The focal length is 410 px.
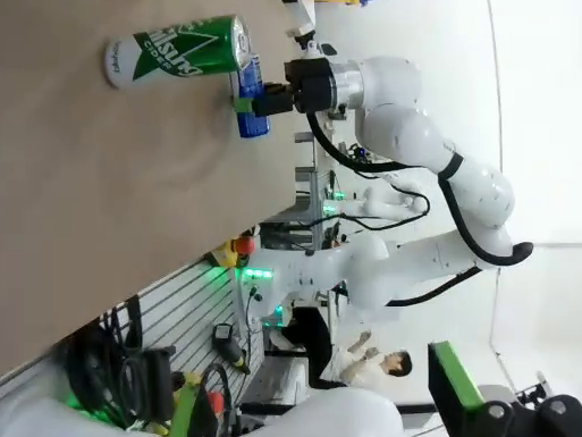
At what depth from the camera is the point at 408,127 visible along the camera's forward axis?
24.64 inches

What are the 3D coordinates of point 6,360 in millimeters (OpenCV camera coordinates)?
(-202, 97, 228)

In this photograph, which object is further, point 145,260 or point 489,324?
point 489,324

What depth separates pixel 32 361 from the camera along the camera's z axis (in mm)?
377

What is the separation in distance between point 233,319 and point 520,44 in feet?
14.91

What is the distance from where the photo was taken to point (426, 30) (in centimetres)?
423.0

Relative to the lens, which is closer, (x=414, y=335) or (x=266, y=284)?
(x=266, y=284)

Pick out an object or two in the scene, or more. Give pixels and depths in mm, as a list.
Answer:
- green can (177, 51): 321 mm
- blue can (254, 126): 683 mm

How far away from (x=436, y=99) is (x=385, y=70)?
4.07 m

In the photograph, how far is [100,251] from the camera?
0.35m

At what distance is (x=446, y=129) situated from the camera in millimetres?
4282

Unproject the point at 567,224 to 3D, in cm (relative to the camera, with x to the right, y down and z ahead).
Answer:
(305.1, 2.4, 381.5)

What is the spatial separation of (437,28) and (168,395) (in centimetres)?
474.6

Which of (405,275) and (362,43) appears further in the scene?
(362,43)

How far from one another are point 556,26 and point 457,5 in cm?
120.4

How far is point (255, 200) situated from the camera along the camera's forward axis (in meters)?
0.84

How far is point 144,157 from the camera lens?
0.43 meters

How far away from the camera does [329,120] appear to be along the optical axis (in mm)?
3055
